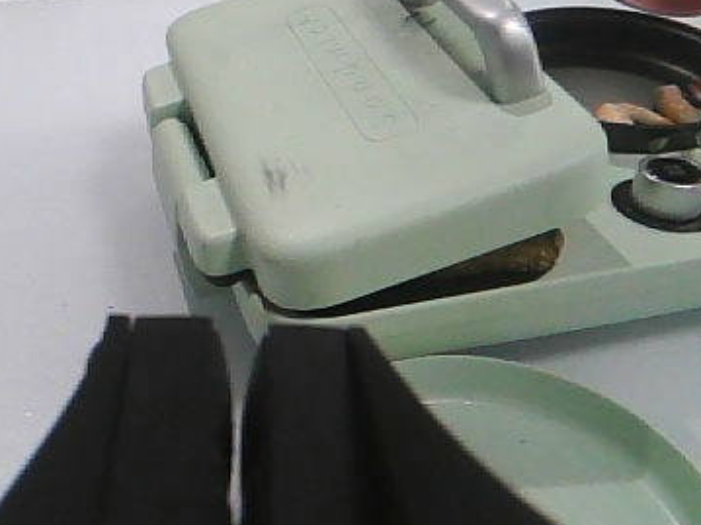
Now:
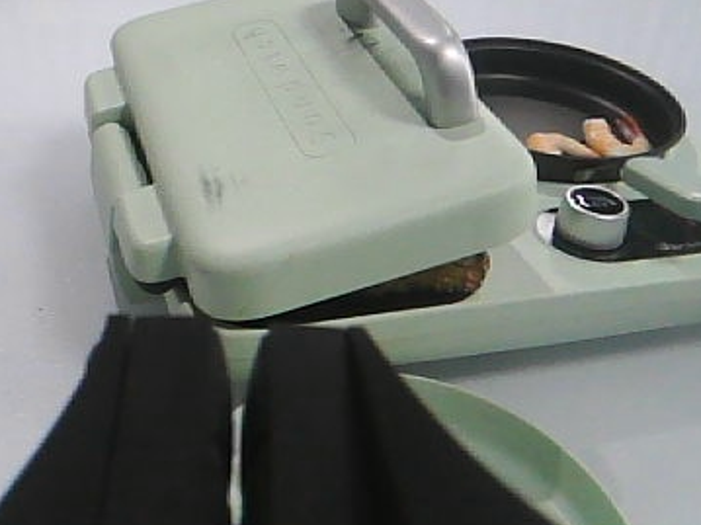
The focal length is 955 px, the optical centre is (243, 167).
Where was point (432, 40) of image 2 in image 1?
[491, 13]
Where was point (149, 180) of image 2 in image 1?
[211, 174]
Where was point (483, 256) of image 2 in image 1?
[556, 233]
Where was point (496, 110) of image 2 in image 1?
[563, 82]
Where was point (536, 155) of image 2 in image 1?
[606, 125]
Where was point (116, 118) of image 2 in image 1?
[174, 113]
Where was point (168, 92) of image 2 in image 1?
[226, 84]
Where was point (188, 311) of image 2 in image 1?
[256, 302]
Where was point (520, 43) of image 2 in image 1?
[584, 12]
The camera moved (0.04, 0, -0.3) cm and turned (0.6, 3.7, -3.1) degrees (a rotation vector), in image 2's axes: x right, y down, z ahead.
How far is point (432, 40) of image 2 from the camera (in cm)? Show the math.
Match in image 1: (491, 13)
Lens distortion: small
With the camera's turn undone = (491, 13) rotated by (-0.6, -3.7, 3.1) degrees = (433, 37)
Shift in y = 37 - 40 = -3 px, too small to triangulate
Estimated depth: about 44.4 cm
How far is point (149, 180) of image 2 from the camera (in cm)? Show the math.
Match in image 1: (211, 174)
Lens distortion: small
With the camera's turn undone = (211, 174) rotated by (-0.6, -3.7, 3.1) degrees = (148, 181)
Shift in x = 148 - 149 = -1 px, too small to triangulate
Estimated depth: about 48.1 cm
